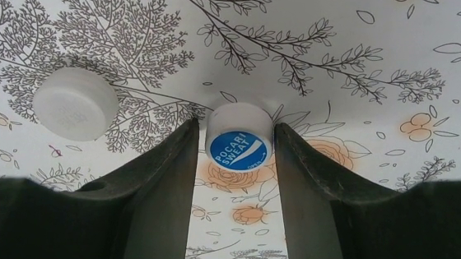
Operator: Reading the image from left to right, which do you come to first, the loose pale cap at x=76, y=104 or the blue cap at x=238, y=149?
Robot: the loose pale cap
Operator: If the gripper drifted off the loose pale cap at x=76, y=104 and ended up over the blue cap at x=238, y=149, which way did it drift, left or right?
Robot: right
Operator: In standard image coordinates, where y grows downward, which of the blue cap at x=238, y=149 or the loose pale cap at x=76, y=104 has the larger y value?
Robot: the blue cap
